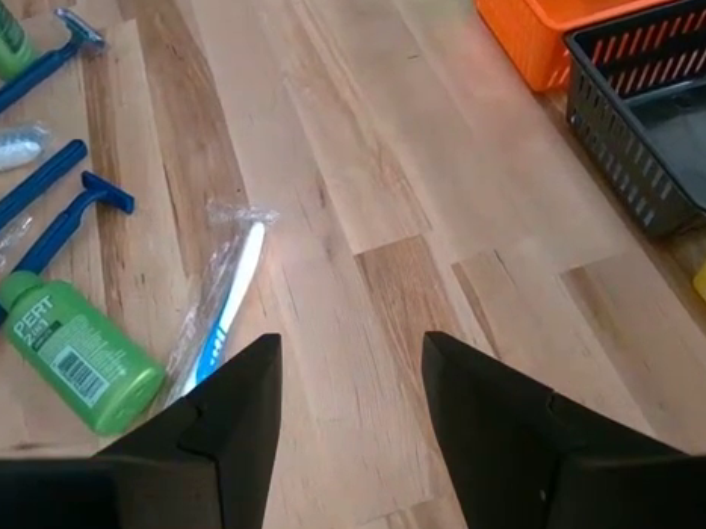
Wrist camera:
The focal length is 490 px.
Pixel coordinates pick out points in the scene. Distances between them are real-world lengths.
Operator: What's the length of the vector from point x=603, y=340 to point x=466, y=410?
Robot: 0.175 m
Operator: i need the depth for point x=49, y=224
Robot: 0.273 m
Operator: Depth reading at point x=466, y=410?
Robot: 0.084 m
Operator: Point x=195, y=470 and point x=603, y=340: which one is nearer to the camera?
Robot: point x=195, y=470
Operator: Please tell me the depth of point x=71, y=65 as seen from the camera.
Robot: 0.337 m
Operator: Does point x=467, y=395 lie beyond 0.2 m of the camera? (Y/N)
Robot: N
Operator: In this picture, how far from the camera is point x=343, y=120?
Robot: 0.300 m
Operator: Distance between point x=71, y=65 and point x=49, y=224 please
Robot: 0.139 m
